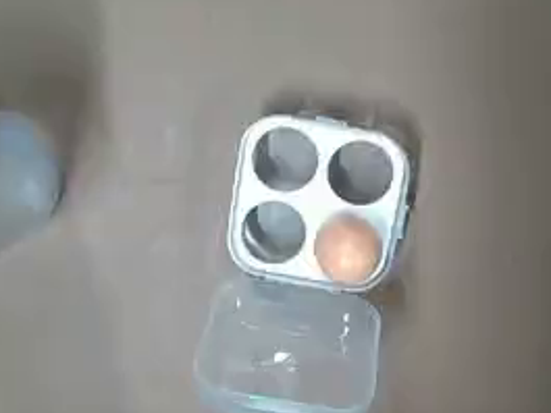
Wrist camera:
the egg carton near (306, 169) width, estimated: 10.9 cm.
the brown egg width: 4.2 cm.
